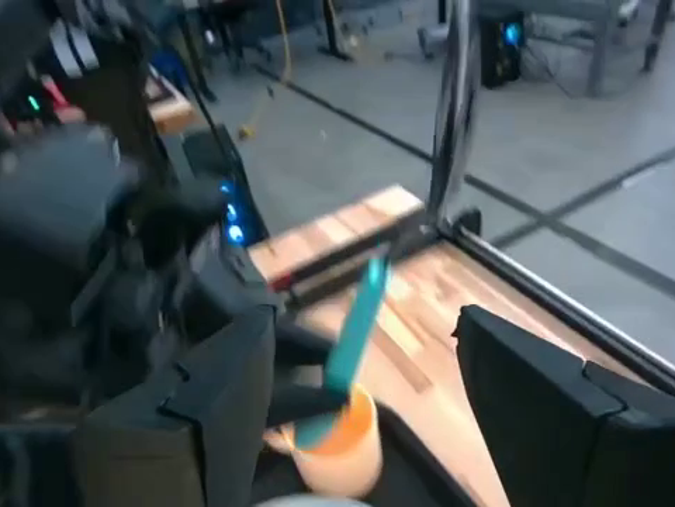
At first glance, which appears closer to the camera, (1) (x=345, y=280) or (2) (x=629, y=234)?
(1) (x=345, y=280)

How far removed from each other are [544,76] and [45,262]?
3.853 m

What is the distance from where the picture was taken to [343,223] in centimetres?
78.6

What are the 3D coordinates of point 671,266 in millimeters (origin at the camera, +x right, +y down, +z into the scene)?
(1359, 55, 1869)

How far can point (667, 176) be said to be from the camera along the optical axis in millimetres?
2345

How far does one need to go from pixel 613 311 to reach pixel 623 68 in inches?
99.29

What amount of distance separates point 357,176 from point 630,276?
144.3 cm

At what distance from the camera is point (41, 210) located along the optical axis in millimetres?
146

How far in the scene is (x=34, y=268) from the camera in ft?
0.494

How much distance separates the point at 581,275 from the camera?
6.275 ft

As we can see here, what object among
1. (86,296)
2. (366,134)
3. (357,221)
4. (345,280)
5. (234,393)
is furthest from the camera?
(366,134)

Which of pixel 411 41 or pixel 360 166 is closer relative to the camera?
pixel 360 166

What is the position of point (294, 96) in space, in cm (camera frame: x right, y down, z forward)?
(-35.8, -130.0, 380.1)

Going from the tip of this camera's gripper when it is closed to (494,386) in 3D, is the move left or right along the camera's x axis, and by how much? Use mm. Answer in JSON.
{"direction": "right", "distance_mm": 20}

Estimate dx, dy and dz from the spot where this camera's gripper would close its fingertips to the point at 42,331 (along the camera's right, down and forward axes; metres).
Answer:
(-0.112, 0.009, 0.049)

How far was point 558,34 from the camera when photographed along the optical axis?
3365mm

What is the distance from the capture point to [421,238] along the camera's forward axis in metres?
0.724

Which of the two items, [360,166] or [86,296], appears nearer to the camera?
[86,296]

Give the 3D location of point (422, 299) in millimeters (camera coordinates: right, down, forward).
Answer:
(118, 64, 641)

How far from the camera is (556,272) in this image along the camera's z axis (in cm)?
194.5

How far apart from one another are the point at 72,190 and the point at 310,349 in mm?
101

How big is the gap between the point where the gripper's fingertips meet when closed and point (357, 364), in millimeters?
77

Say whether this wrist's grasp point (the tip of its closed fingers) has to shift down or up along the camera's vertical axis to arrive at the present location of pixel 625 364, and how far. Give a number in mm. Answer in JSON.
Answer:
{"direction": "down", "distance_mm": 106}

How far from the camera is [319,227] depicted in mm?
786

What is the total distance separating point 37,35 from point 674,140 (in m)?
3.125

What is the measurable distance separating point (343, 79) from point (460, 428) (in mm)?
3871

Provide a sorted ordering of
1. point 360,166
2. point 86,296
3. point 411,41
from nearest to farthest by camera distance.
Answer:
point 86,296 → point 360,166 → point 411,41
